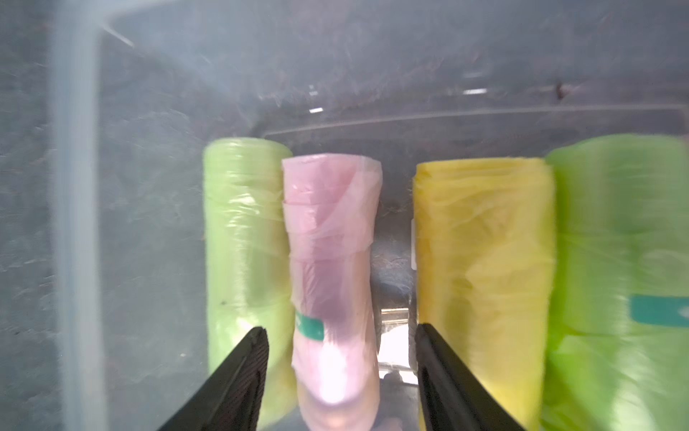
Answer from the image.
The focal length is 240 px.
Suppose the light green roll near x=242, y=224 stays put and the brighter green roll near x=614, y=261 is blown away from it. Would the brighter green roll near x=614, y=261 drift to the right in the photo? yes
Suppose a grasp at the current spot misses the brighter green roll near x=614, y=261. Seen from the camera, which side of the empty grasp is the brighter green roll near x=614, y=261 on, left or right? right
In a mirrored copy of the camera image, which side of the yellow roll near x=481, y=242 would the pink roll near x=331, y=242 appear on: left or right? right
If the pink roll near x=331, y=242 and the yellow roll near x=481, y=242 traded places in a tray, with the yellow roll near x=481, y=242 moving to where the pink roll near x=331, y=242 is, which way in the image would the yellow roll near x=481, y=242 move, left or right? left
